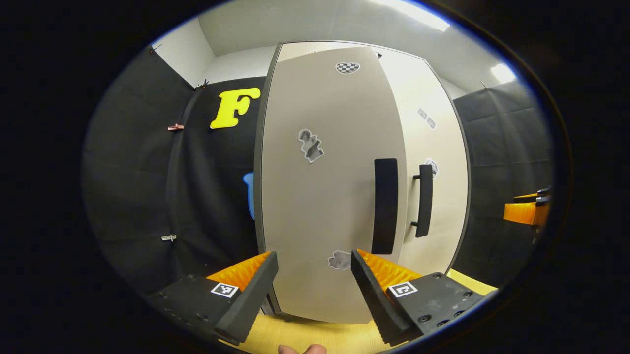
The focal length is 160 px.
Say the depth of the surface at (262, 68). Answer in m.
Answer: ~0.791 m
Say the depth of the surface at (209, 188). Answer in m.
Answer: ~0.709 m
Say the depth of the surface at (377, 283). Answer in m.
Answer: ~0.080 m
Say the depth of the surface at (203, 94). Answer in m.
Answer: ~0.706 m
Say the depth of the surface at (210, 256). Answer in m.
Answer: ~0.679 m
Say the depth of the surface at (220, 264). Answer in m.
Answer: ~0.693 m
